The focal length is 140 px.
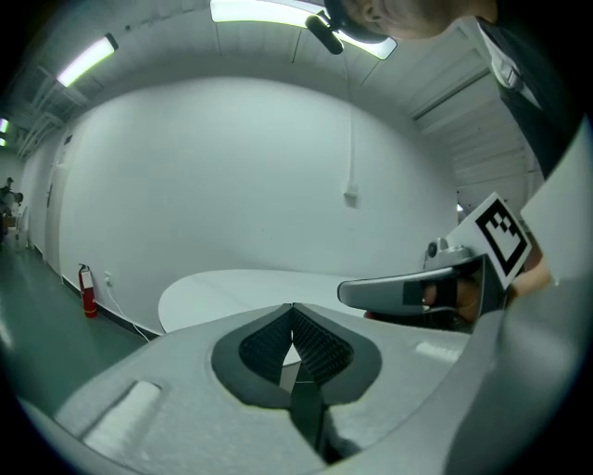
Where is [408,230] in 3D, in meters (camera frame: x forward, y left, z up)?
(1.012, -0.966, 0.048)

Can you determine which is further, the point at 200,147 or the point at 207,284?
the point at 200,147

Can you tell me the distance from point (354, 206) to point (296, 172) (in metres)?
0.45

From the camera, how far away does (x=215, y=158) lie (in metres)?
0.72

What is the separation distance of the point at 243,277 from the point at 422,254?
152.8cm

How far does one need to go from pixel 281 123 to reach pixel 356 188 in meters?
0.67

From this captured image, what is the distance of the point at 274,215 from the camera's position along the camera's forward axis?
794 mm

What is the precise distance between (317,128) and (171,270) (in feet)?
4.40

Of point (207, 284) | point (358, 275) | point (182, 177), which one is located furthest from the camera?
point (358, 275)

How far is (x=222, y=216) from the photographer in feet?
2.43

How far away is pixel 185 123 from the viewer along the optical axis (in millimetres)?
661

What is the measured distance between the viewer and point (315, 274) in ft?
2.73

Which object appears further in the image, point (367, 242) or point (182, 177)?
point (367, 242)

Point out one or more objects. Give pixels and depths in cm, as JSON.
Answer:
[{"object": "tabletop", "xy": [242, 288], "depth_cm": 46.7}]

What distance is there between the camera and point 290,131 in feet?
2.62

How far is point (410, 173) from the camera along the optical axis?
1.01 metres

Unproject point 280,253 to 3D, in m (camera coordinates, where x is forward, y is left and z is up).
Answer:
(0.804, 0.089, -0.103)

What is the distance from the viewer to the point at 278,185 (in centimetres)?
79.4
